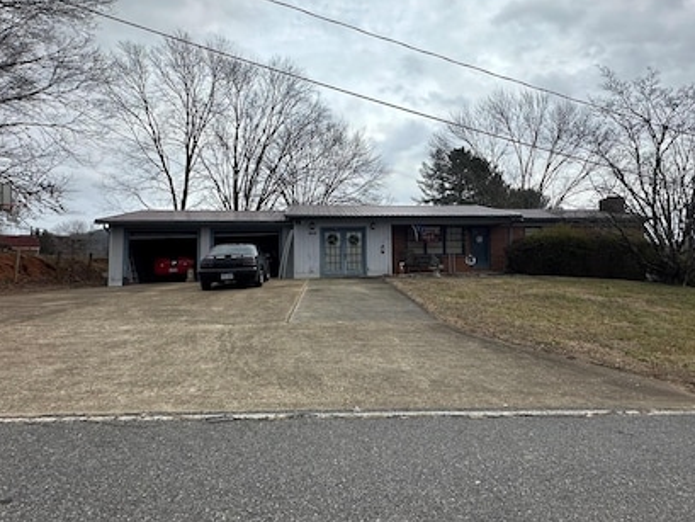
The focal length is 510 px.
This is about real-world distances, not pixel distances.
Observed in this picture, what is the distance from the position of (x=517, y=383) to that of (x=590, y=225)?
1937cm

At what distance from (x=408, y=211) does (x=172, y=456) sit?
2040 cm

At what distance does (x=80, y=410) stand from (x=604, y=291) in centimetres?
1563

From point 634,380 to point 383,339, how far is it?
384 centimetres

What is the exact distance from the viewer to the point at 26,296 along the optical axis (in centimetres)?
1768

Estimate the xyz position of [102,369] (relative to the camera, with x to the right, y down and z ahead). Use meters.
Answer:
(-2.95, 1.31, 6.71)

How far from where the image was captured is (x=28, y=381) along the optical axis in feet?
20.2

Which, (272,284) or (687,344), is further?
(272,284)

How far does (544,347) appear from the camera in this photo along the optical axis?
8.00 meters

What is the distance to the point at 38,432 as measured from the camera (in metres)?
4.42

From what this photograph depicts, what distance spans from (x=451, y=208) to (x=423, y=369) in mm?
19217

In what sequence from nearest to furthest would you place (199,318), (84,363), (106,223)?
(84,363)
(199,318)
(106,223)

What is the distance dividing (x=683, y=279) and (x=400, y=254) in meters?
11.8

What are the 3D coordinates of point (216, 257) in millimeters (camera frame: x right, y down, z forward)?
(-4197, -144, 17395)

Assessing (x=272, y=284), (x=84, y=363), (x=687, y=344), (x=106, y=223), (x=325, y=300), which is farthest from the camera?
(x=106, y=223)

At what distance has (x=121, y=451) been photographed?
13.0ft

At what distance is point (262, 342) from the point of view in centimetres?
836

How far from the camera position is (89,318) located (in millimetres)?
11272

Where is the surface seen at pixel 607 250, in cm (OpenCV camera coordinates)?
(1128, -43, 2123)

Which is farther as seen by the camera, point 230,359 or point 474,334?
point 474,334

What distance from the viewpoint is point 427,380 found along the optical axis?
6.14 meters

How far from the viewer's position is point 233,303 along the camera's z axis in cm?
1354
